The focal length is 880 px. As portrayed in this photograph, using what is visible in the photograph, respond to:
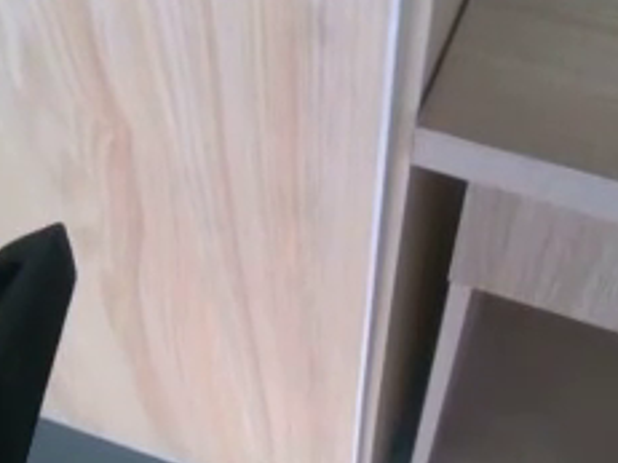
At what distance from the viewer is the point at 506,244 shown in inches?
18.73

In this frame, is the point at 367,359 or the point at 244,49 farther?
the point at 367,359

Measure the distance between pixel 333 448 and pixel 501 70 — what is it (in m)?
0.412

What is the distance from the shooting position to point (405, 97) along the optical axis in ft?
1.330

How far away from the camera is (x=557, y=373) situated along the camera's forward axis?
3.156ft

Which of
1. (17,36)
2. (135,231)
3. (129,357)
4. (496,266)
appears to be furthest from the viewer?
(129,357)

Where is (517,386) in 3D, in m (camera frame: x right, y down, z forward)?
(0.232, 0.173, 0.952)

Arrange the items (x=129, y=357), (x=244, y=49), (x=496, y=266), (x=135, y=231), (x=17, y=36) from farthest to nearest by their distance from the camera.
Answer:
(x=129, y=357), (x=135, y=231), (x=496, y=266), (x=17, y=36), (x=244, y=49)

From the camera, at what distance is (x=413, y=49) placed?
1.271 feet

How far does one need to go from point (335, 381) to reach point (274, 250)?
155 millimetres

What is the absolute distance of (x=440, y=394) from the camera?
0.689 metres

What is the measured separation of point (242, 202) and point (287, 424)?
0.299 m

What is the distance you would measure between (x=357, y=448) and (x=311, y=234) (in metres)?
0.295

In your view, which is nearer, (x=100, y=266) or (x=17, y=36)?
(x=17, y=36)

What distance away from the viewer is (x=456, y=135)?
411mm

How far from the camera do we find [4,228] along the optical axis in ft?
2.026

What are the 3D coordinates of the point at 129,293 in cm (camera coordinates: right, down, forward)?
(-12.7, 4.6, 63.3)

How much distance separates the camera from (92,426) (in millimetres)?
932

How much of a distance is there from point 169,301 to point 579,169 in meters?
0.321

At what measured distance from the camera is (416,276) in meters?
0.567

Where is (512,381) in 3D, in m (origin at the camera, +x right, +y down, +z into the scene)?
(0.227, 0.168, 0.956)

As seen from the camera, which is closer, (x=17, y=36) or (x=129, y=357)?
(x=17, y=36)

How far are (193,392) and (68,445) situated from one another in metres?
0.371
